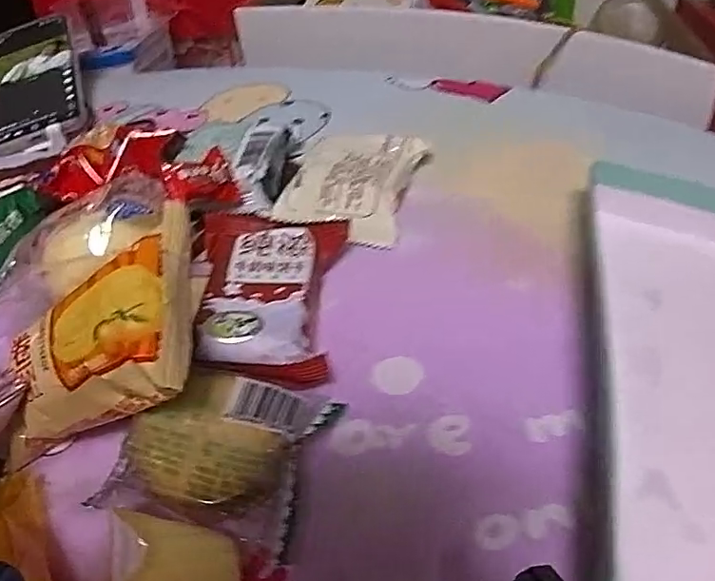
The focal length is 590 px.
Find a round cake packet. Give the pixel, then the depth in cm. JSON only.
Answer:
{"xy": [205, 452], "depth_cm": 17.2}

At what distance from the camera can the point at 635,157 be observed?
34.3cm

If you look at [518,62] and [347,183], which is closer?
[347,183]

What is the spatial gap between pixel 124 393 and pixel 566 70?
41.8 centimetres

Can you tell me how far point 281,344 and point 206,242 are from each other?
6.6 cm

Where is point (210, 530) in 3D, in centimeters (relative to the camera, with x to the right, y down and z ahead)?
(-4.2, 7.0, 15.8)

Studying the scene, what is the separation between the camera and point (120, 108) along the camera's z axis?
1.366 ft

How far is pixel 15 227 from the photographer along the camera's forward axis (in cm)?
26.4

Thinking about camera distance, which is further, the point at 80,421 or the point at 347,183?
the point at 347,183

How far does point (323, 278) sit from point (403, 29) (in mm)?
288

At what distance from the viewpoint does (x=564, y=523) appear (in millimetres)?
171

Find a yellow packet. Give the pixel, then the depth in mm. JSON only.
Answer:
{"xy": [109, 324], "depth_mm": 158}

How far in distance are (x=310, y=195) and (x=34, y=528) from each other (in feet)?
0.642

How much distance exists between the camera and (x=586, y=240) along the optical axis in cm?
27.7

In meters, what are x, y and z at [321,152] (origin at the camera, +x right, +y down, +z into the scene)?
(-0.017, -0.074, 0.306)

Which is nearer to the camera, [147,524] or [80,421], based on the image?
[147,524]

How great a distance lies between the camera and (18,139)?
37.5cm

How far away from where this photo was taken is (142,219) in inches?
8.63

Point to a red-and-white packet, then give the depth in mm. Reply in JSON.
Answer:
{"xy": [266, 295], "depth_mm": 216}

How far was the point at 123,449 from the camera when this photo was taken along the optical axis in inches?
6.92
